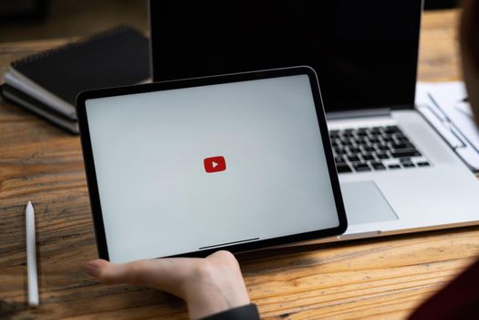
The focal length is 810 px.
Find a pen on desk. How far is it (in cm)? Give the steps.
Pixel: (31, 256)
Opposite edges: (29, 201), (33, 305)
Size in pixels = sqrt((33 - 29)^2 + (305 - 201)^2) = 104 px
True size ≈ 11.0 cm
Depth = focal length * true size / size in pixels = 810 * 11.0 / 104 = 85.7 cm
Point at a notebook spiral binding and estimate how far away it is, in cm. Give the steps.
Pixel: (69, 46)
Opposite edges: (11, 65), (130, 27)
Size in pixels = sqrt((130 - 11)^2 + (65 - 27)^2) = 125 px
True size ≈ 19.2 cm
Depth = focal length * true size / size in pixels = 810 * 19.2 / 125 = 124.4 cm
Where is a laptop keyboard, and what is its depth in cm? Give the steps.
Pixel: (374, 150)
Opposite edges: (332, 146), (428, 161)
Size in pixels = sqrt((428 - 332)^2 + (161 - 146)^2) = 97 px
True size ≈ 12.5 cm
Depth = focal length * true size / size in pixels = 810 * 12.5 / 97 = 104.4 cm
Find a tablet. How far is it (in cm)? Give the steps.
Pixel: (210, 165)
Opposite edges: (86, 171), (332, 158)
Size in pixels = sqrt((332 - 86)^2 + (171 - 158)^2) = 246 px
True size ≈ 26.7 cm
Depth = focal length * true size / size in pixels = 810 * 26.7 / 246 = 87.9 cm
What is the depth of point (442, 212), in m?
0.938
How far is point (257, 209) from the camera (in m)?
0.871
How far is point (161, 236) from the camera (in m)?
0.845
